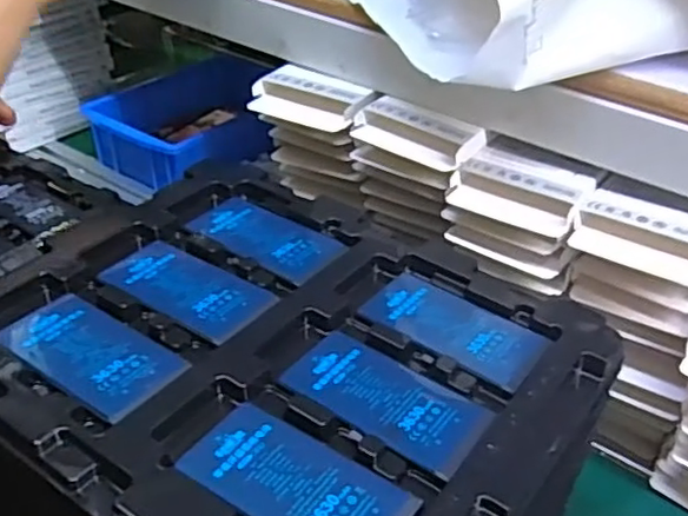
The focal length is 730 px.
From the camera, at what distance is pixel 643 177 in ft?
1.438

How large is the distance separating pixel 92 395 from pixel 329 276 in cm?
12.9

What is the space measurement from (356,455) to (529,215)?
21.3cm

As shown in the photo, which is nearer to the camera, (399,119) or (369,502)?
(369,502)

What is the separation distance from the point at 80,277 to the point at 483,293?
0.678ft

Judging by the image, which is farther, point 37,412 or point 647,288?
point 647,288

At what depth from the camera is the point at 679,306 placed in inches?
16.67

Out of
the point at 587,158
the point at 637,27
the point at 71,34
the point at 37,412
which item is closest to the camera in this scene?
the point at 37,412

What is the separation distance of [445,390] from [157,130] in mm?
573

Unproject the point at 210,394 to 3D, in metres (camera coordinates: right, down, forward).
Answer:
(-0.057, 0.058, 0.315)

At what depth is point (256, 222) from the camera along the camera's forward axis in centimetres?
42.3

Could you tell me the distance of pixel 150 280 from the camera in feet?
1.235

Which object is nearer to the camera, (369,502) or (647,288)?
(369,502)

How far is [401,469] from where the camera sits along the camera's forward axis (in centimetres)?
28.5

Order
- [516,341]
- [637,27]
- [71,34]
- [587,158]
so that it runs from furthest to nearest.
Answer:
[71,34]
[587,158]
[637,27]
[516,341]

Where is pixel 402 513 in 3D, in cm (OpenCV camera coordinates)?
(2.2, 9.5, 26.8)

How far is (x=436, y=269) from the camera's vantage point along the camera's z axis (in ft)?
1.296

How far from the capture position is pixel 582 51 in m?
0.408

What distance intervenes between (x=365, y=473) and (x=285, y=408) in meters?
0.046

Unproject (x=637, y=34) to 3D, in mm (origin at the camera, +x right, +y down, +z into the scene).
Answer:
(166, -126, 410)

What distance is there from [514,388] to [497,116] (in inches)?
8.15

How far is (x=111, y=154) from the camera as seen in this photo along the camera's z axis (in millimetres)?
749

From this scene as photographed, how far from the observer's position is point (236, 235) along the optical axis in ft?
1.353
